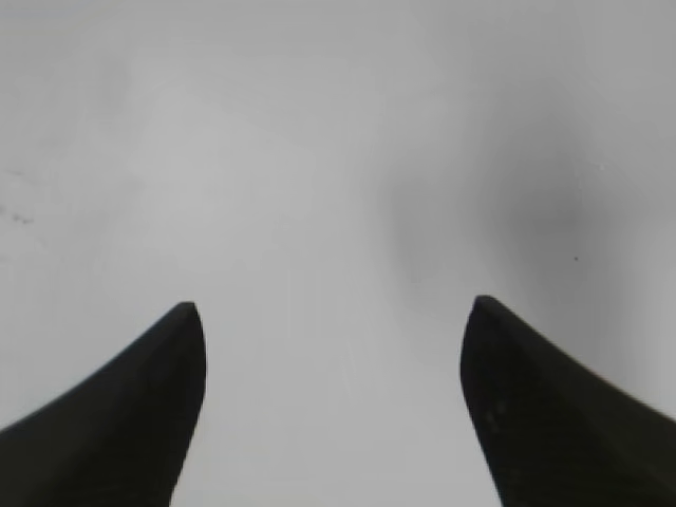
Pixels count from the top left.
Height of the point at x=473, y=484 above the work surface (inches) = 0
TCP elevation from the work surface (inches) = 8
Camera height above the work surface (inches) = 13
